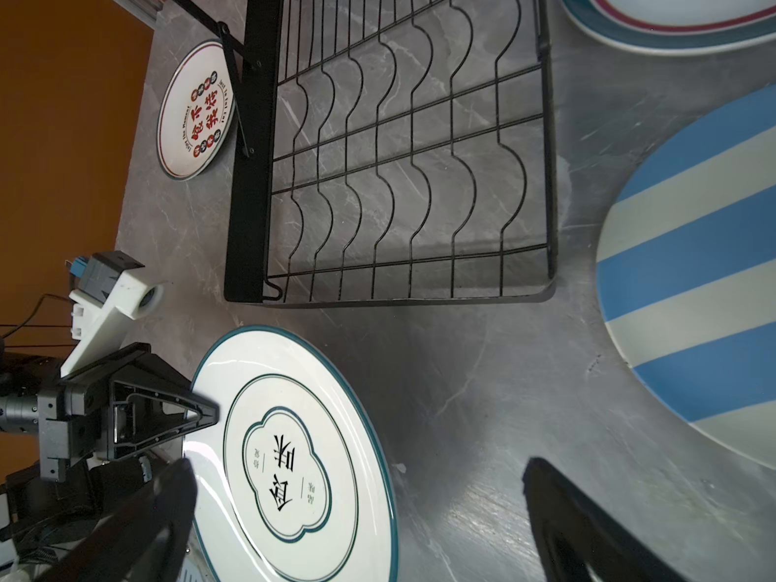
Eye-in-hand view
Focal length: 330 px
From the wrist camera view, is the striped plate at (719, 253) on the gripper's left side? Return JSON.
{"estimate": false}
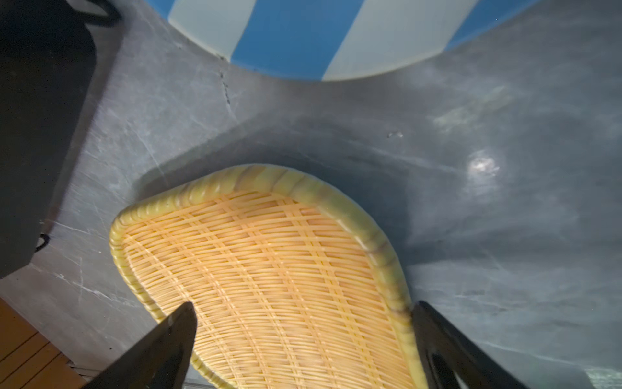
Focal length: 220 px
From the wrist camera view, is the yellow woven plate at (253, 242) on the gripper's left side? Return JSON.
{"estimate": true}
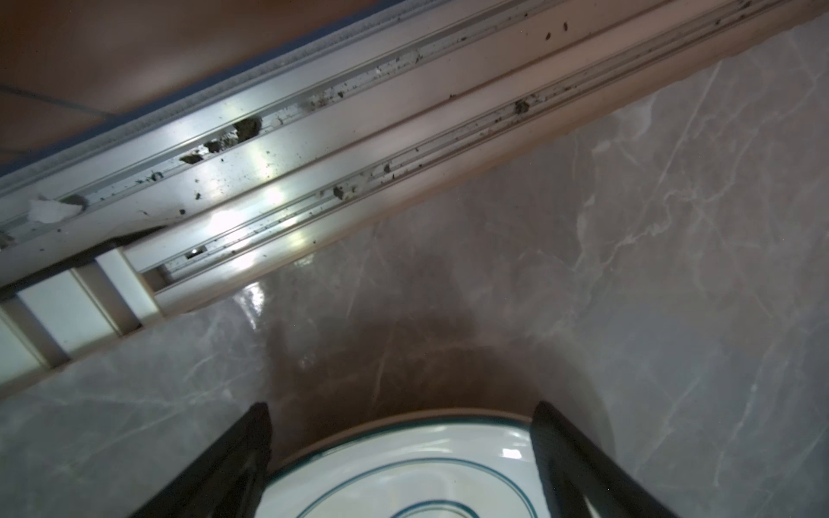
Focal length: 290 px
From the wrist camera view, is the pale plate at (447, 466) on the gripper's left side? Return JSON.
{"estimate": false}
